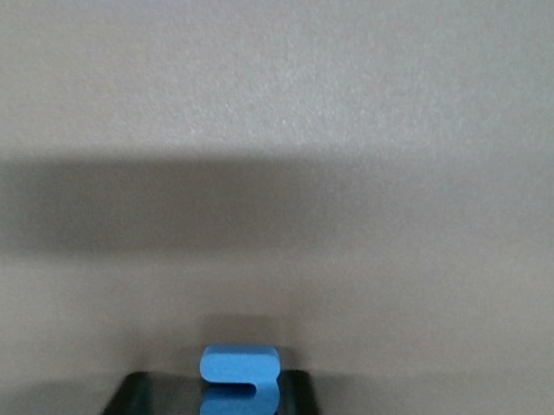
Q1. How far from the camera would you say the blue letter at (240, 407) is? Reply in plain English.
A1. The camera is separated from the blue letter at (240, 407) by 0.141 m.

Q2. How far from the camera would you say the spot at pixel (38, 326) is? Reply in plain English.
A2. The camera is separated from the spot at pixel (38, 326) by 0.143 m.

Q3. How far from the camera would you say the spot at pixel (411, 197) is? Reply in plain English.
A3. The camera is separated from the spot at pixel (411, 197) by 0.146 m.

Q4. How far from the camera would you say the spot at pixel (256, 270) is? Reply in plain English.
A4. The camera is separated from the spot at pixel (256, 270) by 0.146 m.

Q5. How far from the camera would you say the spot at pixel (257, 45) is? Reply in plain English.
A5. The camera is separated from the spot at pixel (257, 45) by 0.139 m.

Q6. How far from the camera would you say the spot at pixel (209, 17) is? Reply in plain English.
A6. The camera is separated from the spot at pixel (209, 17) by 0.137 m.

